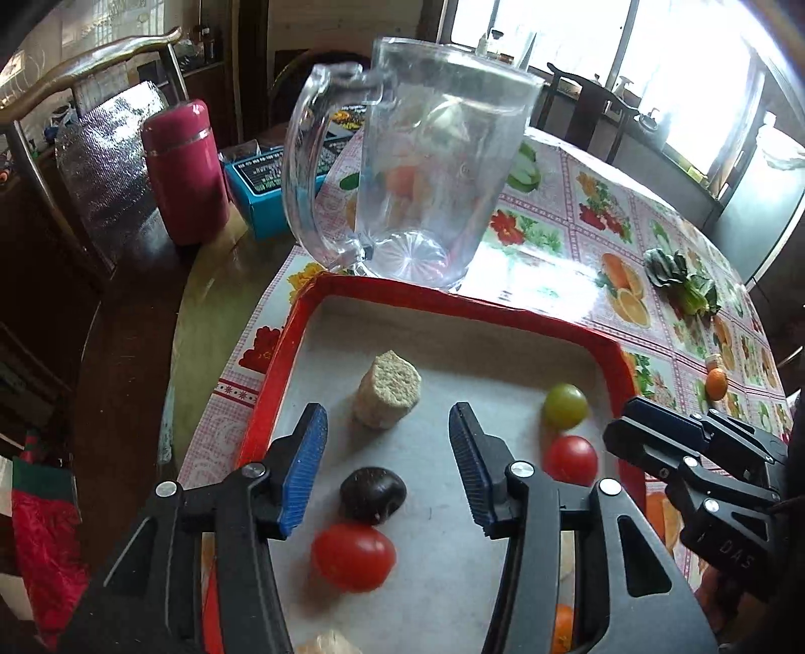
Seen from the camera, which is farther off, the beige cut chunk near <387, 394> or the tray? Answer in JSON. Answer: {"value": "tray"}
